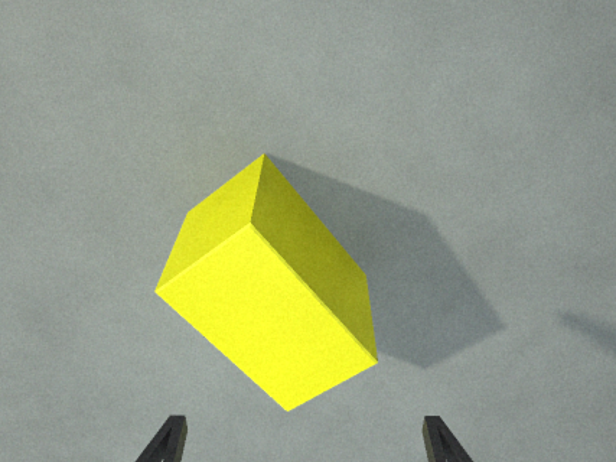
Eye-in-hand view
How far to go forward till I'm level with the block (m)?
0.080 m
Say whether the arm needs to shift left or right to align with the spot at (269, 48).
left
distance gripper fingertips→the spot at (458, 165) (m)?
0.171 m
